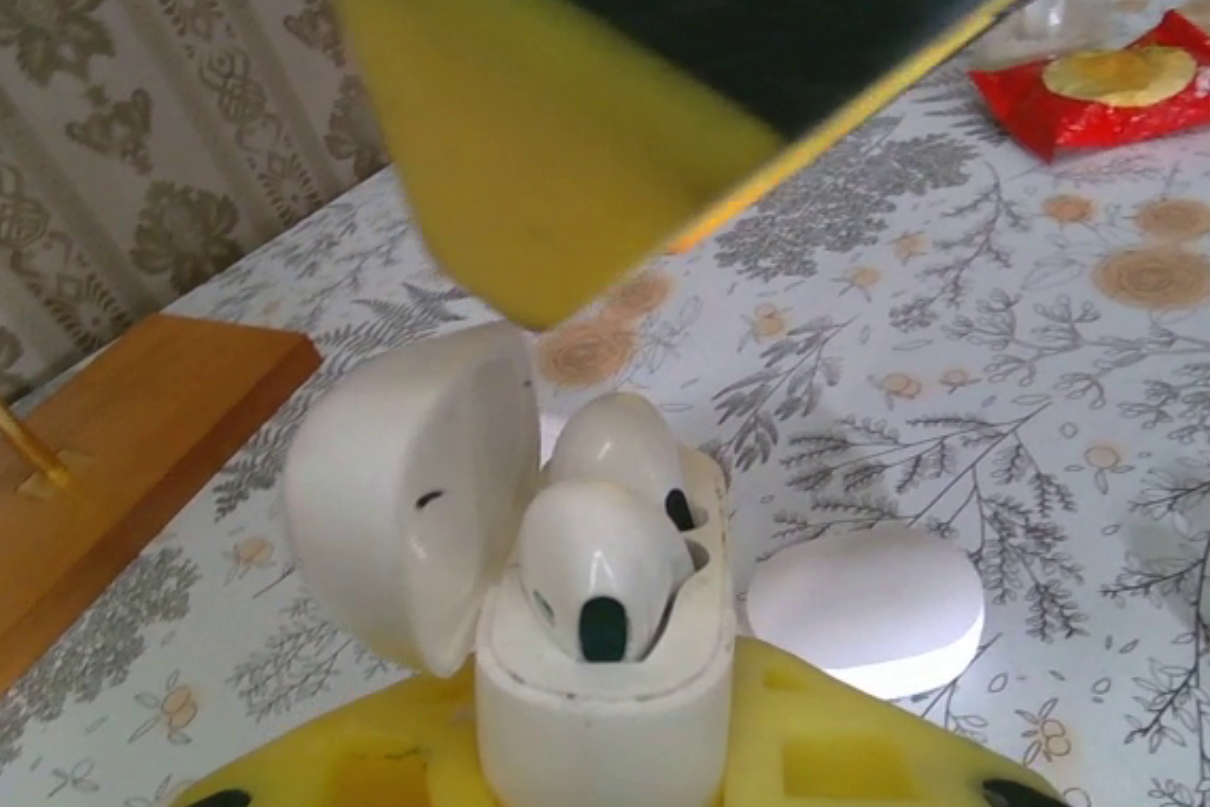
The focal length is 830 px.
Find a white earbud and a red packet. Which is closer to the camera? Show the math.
White earbud: pixel (603, 559), depth: about 6.5 cm
Red packet: pixel (1047, 122), depth: about 37.5 cm
Compare the depths: 6.5 < 37.5
Answer: white earbud
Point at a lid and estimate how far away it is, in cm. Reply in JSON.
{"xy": [415, 461], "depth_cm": 6.2}
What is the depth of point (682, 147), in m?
0.049
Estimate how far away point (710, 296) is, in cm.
36.4
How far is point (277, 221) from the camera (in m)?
0.538
